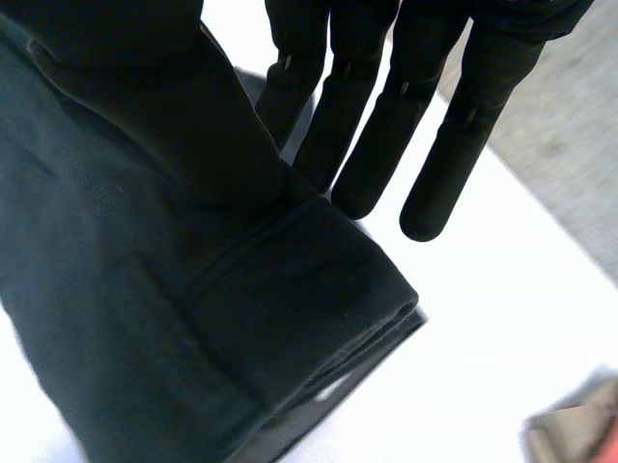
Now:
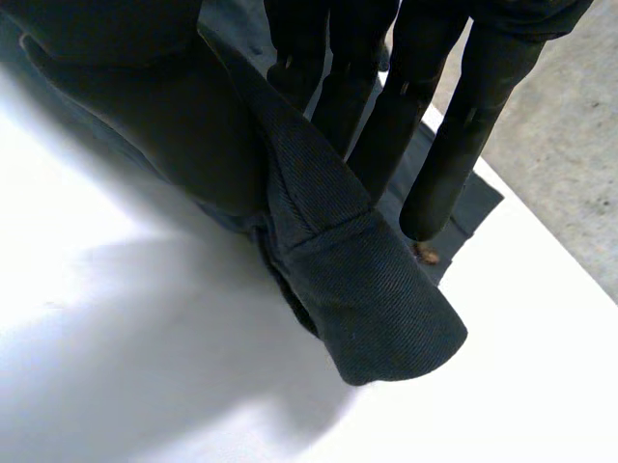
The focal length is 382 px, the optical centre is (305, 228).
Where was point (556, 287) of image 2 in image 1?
[493, 224]
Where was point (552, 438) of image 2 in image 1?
[436, 328]
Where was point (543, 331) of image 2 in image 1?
[459, 259]
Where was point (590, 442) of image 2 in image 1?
[471, 331]
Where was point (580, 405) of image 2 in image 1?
[474, 309]
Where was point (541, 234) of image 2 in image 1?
[497, 178]
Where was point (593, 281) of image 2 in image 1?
[547, 215]
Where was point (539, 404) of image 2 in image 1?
[432, 308]
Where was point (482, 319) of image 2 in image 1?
[399, 254]
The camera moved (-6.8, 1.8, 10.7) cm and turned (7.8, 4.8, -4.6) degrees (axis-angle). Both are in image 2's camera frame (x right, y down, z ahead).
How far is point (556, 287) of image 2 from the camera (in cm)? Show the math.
Same point in image 1: (493, 224)
Lens distortion: small
Corrected for the turn = (493, 224) rotated by (-7.8, -4.8, 4.6) degrees = (454, 289)
Shift in x = 454 − 556 = -102 px
Pixels from centre = 454 − 305 = 149 px
Depth = (focal length × move right − pixels from centre × move ahead) / shift = (382 × (-6.8) − 149 × 10.7) / (-102) = (-2597.6 − 1594.3) / (-102) = -4191.9 / (-102) = 41.1 cm
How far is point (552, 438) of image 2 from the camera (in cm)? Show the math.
Same point in image 1: (436, 328)
Lens distortion: small
Corrected for the turn = (436, 328) rotated by (-7.8, -4.8, 4.6) degrees = (396, 392)
Shift in x = 396 − 552 = -156 px
Pixels from centre = 396 − 305 = 91 px
Depth = (focal length × move right − pixels from centre × move ahead) / shift = (382 × (-6.8) − 91 × 10.7) / (-156) = (-2597.6 − 973.7) / (-156) = -3571.3 / (-156) = 22.9 cm
